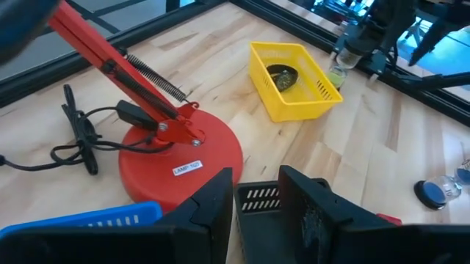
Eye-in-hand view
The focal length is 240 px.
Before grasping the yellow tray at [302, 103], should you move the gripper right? Yes
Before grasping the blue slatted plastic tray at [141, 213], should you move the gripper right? No
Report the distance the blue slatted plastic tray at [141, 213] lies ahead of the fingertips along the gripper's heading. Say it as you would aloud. Seven centimetres
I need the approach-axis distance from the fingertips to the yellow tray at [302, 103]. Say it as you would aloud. Twenty-five centimetres
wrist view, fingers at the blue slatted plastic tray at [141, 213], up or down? Down
